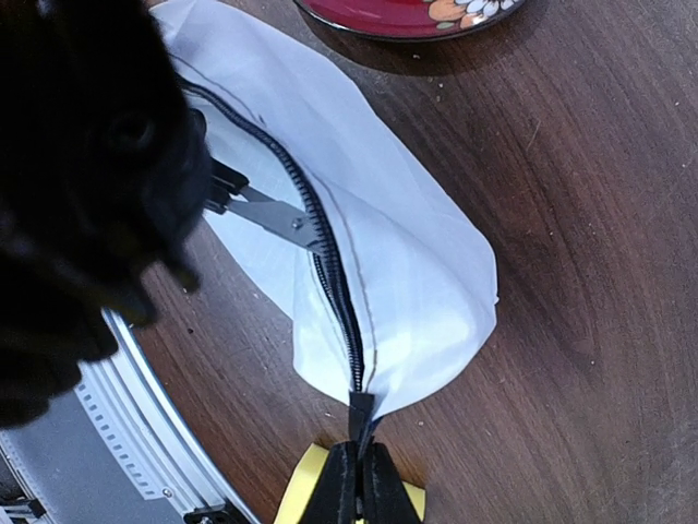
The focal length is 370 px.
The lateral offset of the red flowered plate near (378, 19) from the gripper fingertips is 1 cm to the right.
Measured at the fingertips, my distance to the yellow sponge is 13 cm.
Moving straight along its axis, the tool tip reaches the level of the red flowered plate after 14 cm.
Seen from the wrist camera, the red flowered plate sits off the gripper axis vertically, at 14 cm up.
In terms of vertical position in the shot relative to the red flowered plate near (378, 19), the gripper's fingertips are further down.
